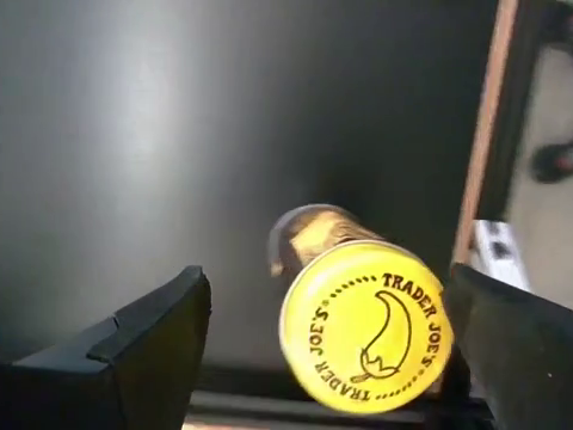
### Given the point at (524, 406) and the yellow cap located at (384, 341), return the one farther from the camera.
The yellow cap located at (384, 341).

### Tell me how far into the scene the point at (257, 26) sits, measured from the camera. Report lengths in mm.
194 millimetres.

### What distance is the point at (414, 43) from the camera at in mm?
197 millimetres.

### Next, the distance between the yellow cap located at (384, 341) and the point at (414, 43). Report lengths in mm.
159 millimetres.

